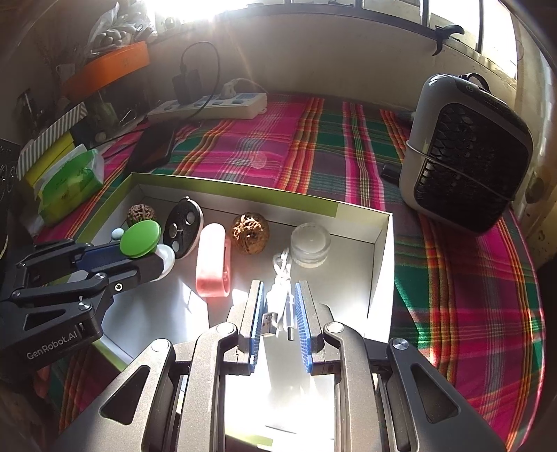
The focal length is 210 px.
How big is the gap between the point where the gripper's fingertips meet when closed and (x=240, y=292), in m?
0.027

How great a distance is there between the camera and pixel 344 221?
145mm

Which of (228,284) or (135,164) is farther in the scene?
(135,164)

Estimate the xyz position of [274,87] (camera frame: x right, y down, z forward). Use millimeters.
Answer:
(-5, -325, 399)

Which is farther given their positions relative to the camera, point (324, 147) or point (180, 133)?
point (180, 133)

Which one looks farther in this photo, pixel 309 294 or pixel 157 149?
pixel 157 149

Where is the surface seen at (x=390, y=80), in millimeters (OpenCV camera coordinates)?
(231, -311, 305)

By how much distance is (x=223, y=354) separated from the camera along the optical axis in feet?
0.221

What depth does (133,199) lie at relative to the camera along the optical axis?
0.622 ft

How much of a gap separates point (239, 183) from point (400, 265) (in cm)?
13.7

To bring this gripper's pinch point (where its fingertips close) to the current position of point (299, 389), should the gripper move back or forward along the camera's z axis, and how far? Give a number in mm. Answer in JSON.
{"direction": "back", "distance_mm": 31}

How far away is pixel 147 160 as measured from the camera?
9.50 inches

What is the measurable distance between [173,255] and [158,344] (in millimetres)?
88

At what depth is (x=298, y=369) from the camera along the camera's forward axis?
0.348 ft

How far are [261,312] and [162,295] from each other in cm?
8.8

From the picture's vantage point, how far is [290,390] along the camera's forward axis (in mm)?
99

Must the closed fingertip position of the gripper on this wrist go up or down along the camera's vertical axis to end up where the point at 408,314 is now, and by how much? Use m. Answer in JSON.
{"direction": "down", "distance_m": 0.020}

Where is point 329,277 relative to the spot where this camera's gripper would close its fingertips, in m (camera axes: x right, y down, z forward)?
(0.034, -0.006, 0.012)

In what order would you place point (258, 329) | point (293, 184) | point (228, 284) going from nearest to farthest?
point (258, 329) → point (228, 284) → point (293, 184)

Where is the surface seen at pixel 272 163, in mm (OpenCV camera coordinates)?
(-5, -76, 225)

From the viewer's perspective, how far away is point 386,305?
0.311ft

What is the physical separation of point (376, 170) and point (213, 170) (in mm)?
182

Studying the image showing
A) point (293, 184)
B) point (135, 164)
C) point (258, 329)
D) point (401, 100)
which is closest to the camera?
point (258, 329)

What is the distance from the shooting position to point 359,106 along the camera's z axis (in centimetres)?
34.4

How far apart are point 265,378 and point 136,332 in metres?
0.098

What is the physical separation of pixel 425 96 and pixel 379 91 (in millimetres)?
316

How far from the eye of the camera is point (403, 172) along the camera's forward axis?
0.542 ft
